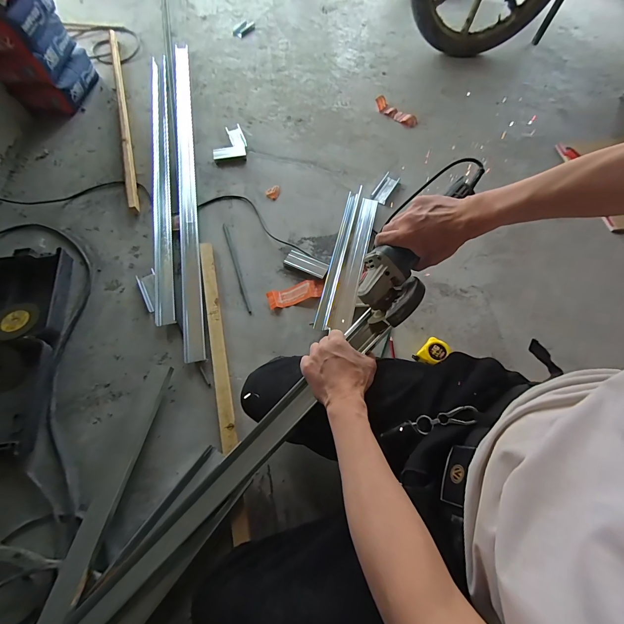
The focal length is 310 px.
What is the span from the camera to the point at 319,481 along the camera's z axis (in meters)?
0.64

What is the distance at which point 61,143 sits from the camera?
1053mm

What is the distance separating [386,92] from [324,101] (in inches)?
10.05

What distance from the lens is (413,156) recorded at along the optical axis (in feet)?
3.44

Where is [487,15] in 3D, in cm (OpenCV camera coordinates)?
(83.5, -141.4, 147.9)

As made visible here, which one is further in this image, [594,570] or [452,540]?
[452,540]

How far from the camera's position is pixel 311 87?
1.21m

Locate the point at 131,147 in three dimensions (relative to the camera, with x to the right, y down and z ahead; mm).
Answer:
(-587, -535, 1007)

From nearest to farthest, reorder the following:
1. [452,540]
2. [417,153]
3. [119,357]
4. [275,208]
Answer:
[452,540], [119,357], [275,208], [417,153]

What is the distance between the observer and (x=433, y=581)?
267mm

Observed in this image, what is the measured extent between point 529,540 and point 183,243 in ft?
3.05

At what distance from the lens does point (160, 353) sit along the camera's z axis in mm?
760

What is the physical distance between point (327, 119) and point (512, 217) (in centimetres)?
93.9

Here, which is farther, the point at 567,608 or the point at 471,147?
the point at 471,147

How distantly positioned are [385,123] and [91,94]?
1.09 m

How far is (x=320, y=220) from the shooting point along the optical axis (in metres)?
0.94

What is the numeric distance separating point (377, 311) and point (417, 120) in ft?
3.16

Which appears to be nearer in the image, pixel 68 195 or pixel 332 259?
pixel 332 259

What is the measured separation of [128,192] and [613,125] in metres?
1.73

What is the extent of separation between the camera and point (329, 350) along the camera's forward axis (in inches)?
18.97

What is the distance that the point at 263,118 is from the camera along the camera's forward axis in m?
1.13

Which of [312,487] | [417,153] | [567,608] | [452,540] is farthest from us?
[417,153]

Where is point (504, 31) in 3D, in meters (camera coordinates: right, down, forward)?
(0.776, -1.130, 1.250)
